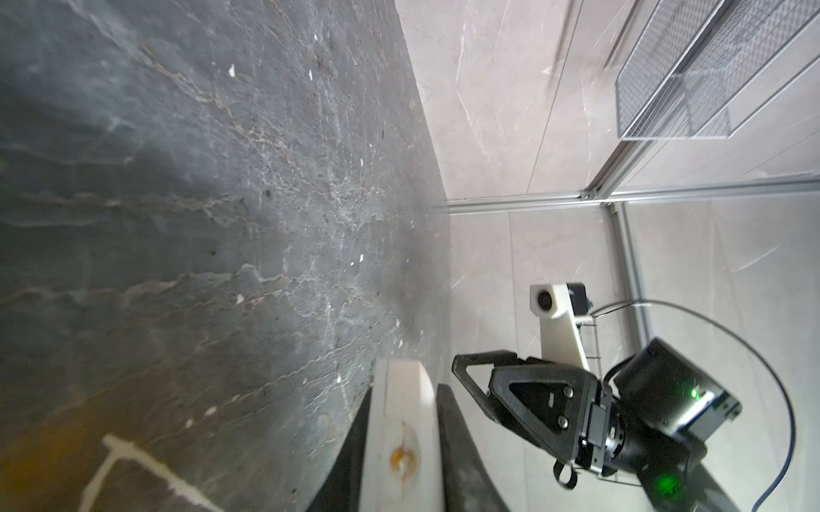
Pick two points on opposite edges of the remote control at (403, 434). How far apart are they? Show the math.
True span ≈ 1.7 cm
Edge pixels: (366, 434), (438, 434)
Span in the image = 438 - 366 = 72 px
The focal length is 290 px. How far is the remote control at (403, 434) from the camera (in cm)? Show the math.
Distance = focal length * true span / span in the image = 290 * 1.7 / 72 = 6.8 cm
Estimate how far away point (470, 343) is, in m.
0.819
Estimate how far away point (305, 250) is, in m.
0.147
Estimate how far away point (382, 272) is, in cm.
25.9
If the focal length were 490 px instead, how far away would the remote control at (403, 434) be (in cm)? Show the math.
Distance = focal length * true span / span in the image = 490 * 1.7 / 72 = 11.6 cm
